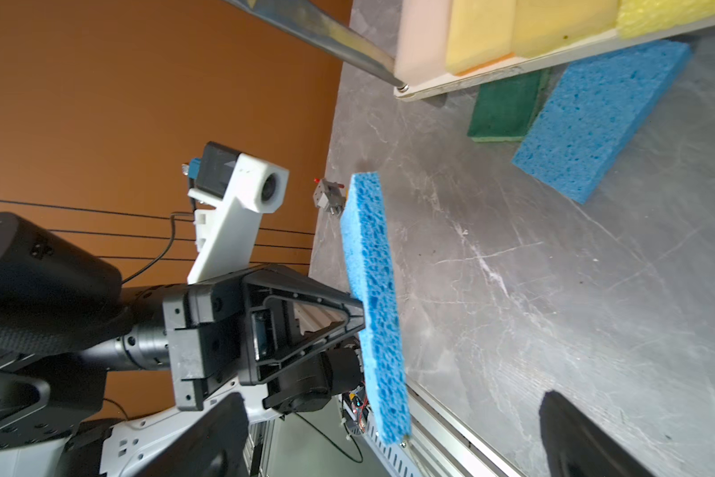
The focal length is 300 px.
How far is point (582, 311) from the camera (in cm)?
26.0
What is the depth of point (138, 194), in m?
0.526
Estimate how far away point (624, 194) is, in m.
0.244
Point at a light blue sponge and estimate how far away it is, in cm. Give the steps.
Location: (605, 95)
Endpoints: (562, 76), (636, 130)
Apparent span = sqrt((636 - 562)**2 + (130 - 76)**2) = 92 px
Real span ~ 7.8 cm
Distance from the camera = focal length * real span / apparent span = 300 * 7.8 / 92 = 25.4 cm
